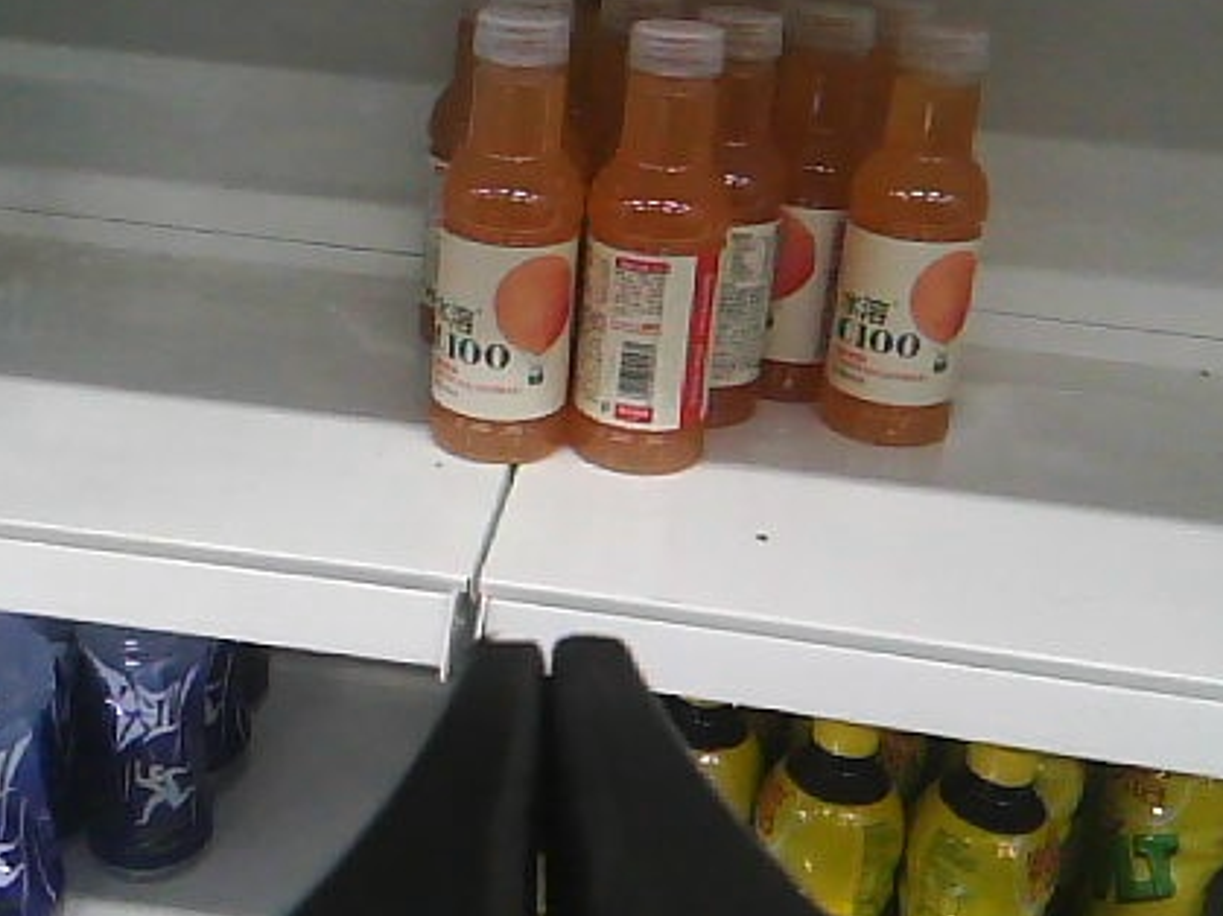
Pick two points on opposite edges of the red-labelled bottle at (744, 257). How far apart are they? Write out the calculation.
Actual size ~ 19.6 cm
Opposite edges: (741, 6), (747, 415)
Size in the image = sqrt((747 - 741)**2 + (415 - 6)**2) = 409 px
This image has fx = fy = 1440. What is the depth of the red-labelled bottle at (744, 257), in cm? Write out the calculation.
Distance = focal length * actual size / size in the image = 1440 * 19.6 / 409 = 69.0 cm
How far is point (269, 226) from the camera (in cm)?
87.6
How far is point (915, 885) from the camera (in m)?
0.670
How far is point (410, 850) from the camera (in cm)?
8.3
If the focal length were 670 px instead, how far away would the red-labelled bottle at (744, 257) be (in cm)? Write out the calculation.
Distance = focal length * actual size / size in the image = 670 * 19.6 / 409 = 32.1 cm
